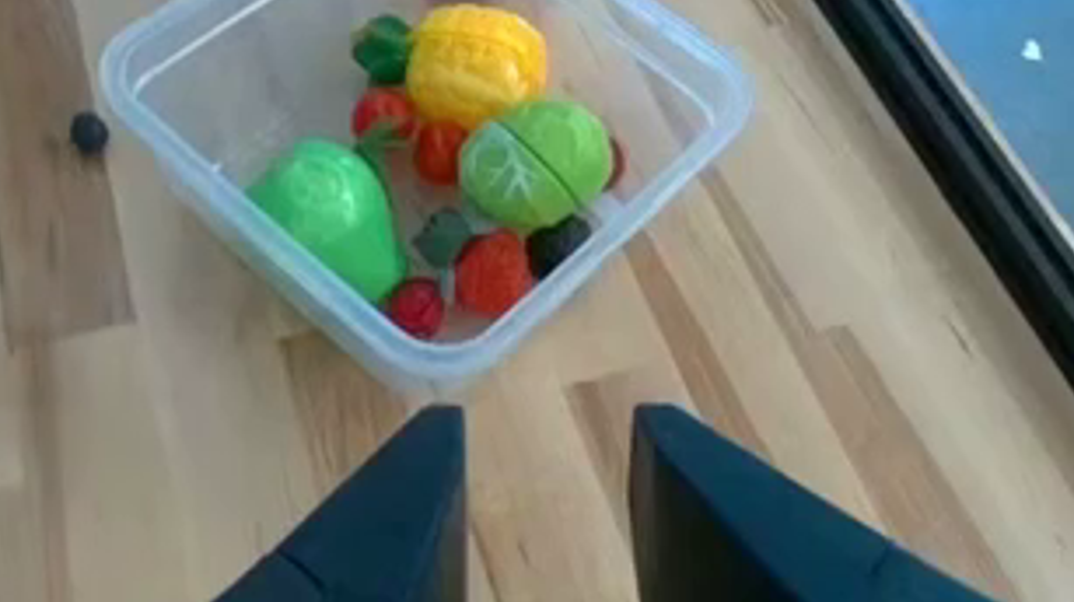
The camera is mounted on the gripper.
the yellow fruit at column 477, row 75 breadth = 5 cm
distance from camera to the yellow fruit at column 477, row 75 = 41 cm
